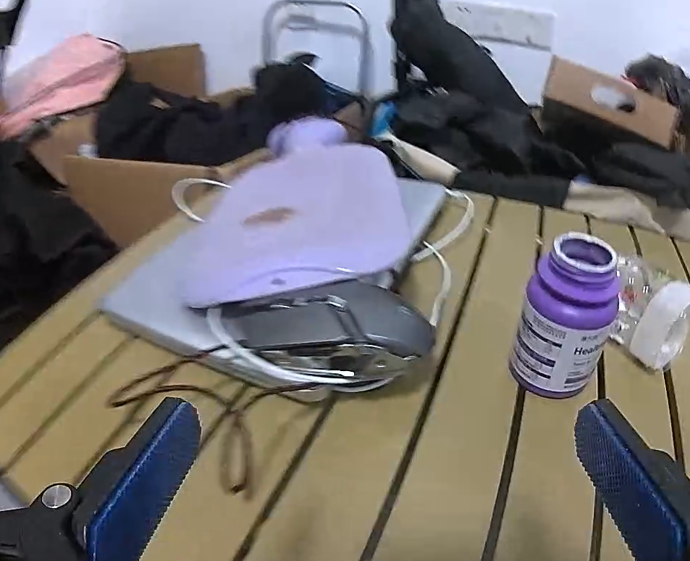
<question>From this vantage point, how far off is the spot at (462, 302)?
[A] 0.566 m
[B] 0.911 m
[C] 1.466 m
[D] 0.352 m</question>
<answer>D</answer>
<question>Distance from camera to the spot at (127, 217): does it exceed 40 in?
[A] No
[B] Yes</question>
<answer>A</answer>
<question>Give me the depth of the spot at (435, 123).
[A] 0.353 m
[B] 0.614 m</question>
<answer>B</answer>
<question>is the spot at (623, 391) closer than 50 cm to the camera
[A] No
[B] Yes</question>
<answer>B</answer>
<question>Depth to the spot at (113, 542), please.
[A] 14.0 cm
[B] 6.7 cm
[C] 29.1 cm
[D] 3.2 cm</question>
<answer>B</answer>
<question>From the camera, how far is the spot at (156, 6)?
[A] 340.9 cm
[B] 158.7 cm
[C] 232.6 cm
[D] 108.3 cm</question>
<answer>D</answer>
